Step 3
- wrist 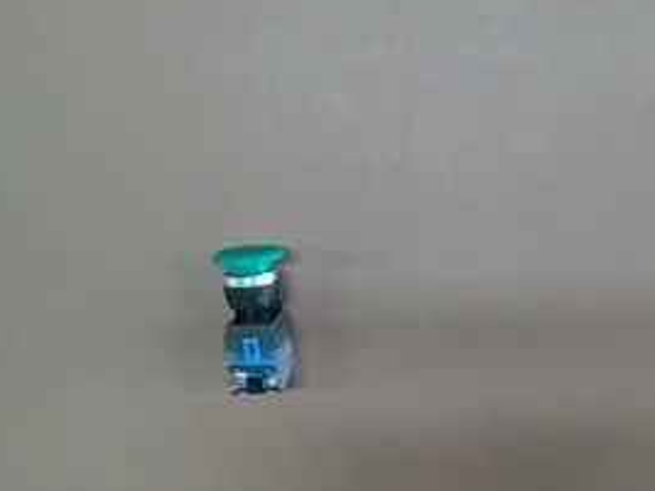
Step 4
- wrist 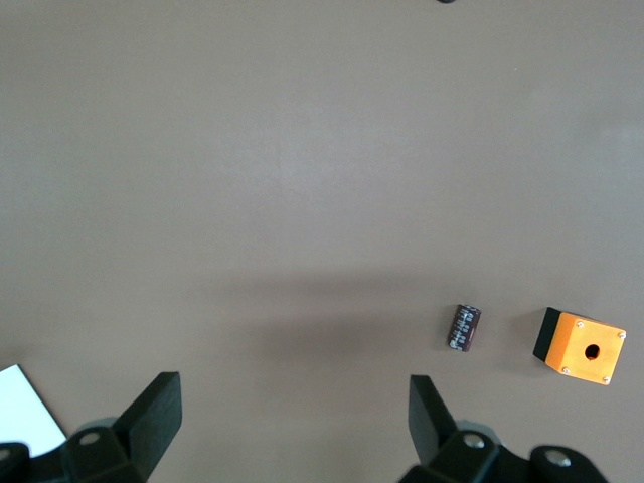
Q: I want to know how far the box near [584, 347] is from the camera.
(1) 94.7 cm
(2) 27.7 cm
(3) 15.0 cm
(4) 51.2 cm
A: (4)
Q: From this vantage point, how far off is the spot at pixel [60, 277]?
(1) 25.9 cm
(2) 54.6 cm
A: (2)
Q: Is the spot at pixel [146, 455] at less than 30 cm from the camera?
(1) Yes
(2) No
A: (1)
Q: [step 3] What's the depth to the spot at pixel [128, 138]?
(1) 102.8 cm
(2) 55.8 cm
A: (2)
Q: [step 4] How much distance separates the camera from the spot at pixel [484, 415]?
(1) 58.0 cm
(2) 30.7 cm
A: (1)
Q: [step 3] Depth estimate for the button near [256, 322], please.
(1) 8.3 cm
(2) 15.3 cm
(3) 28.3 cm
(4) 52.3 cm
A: (4)
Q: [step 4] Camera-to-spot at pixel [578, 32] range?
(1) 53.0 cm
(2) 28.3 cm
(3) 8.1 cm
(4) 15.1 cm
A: (1)
